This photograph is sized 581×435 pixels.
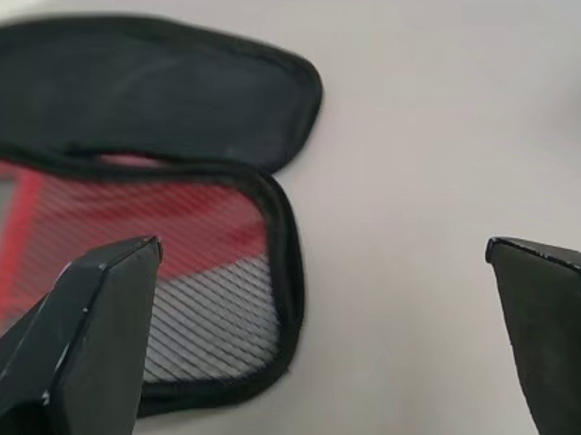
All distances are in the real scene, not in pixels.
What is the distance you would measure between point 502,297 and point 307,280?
4.21 inches

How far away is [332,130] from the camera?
281mm

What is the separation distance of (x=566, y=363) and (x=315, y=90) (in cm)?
24.1

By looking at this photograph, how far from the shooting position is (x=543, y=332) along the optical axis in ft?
0.277

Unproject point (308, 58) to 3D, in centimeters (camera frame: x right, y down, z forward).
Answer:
(1.1, -9.6, 33.3)

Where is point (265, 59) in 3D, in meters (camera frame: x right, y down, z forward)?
(-0.015, -0.092, 0.324)

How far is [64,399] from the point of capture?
6.0 cm

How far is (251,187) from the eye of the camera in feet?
0.779

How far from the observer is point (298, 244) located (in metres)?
0.212

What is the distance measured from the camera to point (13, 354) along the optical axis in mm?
64

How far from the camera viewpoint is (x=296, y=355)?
0.179 m

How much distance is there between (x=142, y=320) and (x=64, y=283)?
0.82 inches

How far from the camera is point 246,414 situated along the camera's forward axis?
6.56 inches

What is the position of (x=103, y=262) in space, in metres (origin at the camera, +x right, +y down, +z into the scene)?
(-0.027, 0.007, 0.080)

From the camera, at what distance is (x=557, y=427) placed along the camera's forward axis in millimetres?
79

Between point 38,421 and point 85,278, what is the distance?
0.021 meters

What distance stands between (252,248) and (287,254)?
0.049 feet
